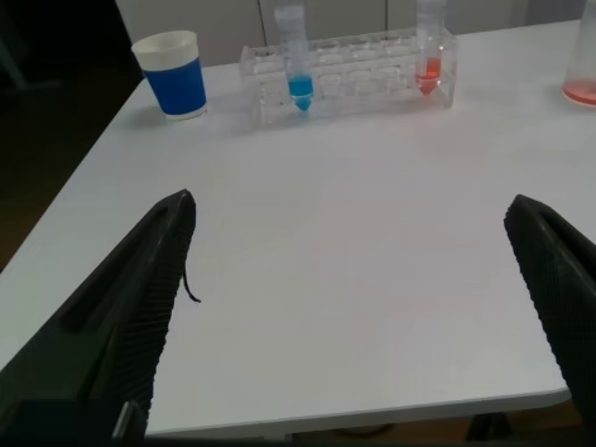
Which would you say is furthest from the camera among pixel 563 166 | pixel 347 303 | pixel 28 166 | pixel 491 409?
pixel 28 166

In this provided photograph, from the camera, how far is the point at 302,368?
0.247 meters

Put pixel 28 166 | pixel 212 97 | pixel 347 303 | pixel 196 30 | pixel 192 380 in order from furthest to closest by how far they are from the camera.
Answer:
1. pixel 28 166
2. pixel 196 30
3. pixel 212 97
4. pixel 347 303
5. pixel 192 380

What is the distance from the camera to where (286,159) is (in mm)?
426

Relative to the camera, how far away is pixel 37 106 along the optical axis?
8.734ft

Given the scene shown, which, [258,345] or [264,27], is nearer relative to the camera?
[258,345]

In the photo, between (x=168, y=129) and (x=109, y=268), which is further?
(x=168, y=129)

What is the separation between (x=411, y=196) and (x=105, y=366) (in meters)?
0.316

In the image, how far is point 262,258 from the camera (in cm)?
32.2

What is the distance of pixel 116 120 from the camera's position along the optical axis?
0.549m

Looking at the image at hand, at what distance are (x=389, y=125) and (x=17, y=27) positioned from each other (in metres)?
3.526

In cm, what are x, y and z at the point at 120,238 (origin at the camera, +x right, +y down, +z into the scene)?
(-15.6, 1.3, 36.4)

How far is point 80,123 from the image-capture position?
7.899 feet

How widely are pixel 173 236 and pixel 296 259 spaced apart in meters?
0.213

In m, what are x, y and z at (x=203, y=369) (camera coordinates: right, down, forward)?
(-0.058, 0.091, 0.256)

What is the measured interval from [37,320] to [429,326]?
28.0 centimetres

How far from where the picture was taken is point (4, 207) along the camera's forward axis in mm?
1842

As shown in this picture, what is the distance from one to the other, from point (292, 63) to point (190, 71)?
13.0cm

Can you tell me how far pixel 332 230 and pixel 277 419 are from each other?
15.5cm

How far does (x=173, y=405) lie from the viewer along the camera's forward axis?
9.48 inches

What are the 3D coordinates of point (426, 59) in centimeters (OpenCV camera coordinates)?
(14.0, -17.9, 43.8)

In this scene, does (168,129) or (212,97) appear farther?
(212,97)

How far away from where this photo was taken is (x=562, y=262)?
0.091 meters
